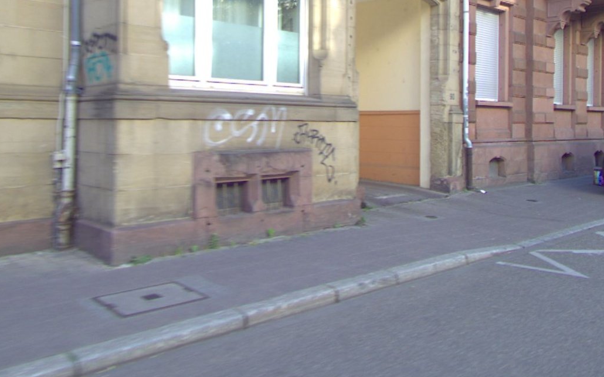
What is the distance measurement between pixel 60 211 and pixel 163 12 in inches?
94.7

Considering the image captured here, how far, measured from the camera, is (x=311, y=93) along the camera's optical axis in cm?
788

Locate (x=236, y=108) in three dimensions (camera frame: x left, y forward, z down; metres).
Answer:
(0.77, 6.68, -0.90)

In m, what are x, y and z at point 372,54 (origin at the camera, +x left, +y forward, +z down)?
(-1.62, 13.41, -2.99)

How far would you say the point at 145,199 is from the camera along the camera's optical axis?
5960mm

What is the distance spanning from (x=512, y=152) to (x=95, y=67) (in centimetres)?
1046

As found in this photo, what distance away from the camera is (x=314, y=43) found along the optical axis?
7.89m

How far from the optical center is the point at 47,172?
6.18 m

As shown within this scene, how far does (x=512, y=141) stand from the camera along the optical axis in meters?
13.9

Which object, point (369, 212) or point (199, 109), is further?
point (369, 212)

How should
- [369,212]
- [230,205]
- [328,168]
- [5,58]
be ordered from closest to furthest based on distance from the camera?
[5,58]
[230,205]
[328,168]
[369,212]

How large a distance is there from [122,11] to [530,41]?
1141cm

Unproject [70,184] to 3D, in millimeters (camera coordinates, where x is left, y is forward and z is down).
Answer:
(2536, 6236, -31)

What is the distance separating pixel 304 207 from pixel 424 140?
223 inches

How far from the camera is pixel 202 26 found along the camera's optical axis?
667cm

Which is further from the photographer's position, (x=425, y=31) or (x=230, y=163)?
(x=425, y=31)

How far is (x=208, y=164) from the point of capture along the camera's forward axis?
6.47 meters

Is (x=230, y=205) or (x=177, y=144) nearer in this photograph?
(x=177, y=144)

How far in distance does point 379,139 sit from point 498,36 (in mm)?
3673

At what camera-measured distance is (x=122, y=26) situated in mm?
5682

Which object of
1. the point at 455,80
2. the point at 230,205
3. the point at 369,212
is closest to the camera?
the point at 230,205

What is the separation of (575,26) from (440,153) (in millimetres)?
6872

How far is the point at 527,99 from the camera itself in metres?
14.3
